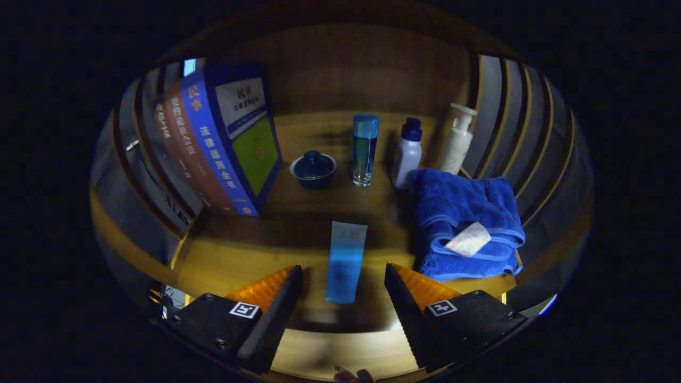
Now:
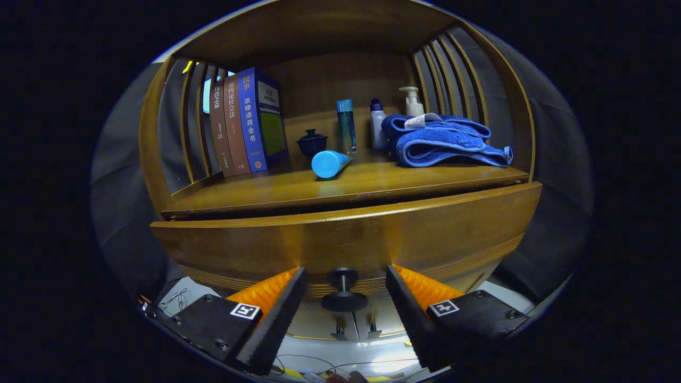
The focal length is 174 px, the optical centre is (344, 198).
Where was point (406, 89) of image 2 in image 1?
[460, 108]
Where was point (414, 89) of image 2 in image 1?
[470, 113]
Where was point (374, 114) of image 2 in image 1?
[407, 146]
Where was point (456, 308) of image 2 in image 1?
on the gripper
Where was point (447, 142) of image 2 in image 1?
hidden
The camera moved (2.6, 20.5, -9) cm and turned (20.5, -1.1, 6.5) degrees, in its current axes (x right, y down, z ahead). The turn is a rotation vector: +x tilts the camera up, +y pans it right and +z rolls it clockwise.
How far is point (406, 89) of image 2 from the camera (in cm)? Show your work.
In image 1: (460, 108)
Lens distortion: too large to triangulate
Estimated depth ≈ 32.5 cm
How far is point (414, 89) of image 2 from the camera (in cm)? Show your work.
In image 1: (470, 113)
Lens distortion: too large to triangulate
Estimated depth ≈ 31.7 cm
